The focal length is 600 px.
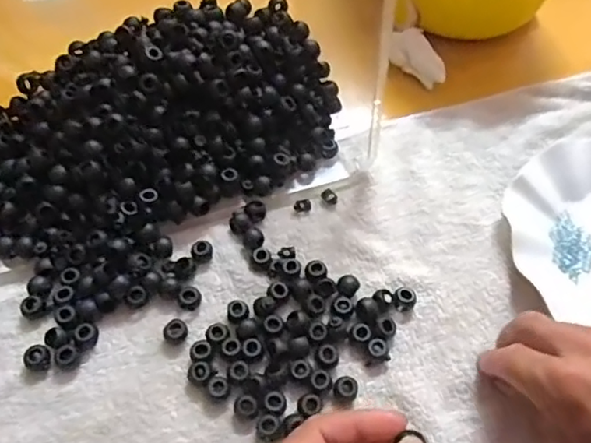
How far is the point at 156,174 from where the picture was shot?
0.413 m

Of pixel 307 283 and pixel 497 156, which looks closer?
pixel 307 283

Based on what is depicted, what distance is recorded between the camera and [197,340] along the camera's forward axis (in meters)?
0.391

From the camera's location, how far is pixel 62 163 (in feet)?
1.329

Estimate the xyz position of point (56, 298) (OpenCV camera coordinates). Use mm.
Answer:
(-156, 50, 392)

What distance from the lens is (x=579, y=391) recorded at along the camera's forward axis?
1.003 feet

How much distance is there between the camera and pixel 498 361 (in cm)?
35.4

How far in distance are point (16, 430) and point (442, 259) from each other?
0.297 meters

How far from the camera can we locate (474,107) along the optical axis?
50.1 centimetres

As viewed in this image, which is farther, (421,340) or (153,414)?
(421,340)

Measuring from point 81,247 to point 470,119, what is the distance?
31.9 cm

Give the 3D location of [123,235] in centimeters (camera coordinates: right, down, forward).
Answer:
(-11.5, 0.9, 40.1)

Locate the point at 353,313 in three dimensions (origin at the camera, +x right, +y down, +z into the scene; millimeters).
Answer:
(39, 62, 403)

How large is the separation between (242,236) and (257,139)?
0.071m

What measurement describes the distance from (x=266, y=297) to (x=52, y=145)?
18.1 cm

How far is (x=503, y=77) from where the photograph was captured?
0.582m

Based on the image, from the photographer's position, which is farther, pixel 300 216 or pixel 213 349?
pixel 300 216

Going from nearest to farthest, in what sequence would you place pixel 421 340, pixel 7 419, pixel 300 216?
1. pixel 7 419
2. pixel 421 340
3. pixel 300 216

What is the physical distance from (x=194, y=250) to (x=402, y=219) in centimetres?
15.5

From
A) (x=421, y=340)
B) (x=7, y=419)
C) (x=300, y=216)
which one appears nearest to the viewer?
(x=7, y=419)

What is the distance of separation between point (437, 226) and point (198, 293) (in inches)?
7.14

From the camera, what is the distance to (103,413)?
0.363 meters

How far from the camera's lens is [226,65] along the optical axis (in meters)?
0.428
